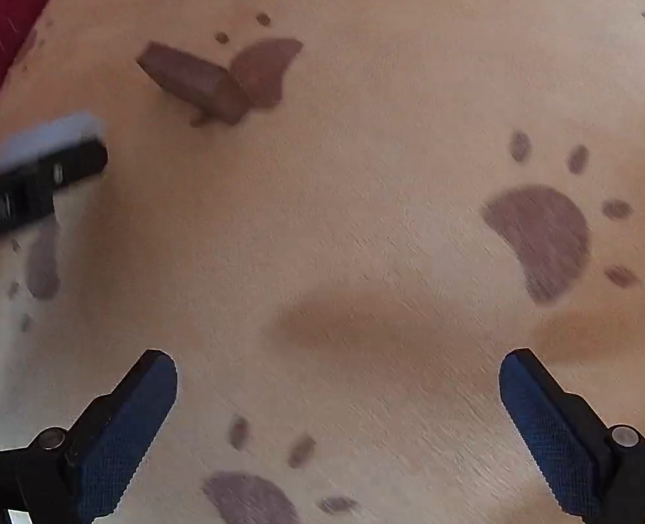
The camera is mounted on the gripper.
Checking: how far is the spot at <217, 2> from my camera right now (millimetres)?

roughly 187 mm

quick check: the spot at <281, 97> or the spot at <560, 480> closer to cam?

the spot at <560, 480>

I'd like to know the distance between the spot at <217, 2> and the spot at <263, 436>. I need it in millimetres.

roughly 220 mm

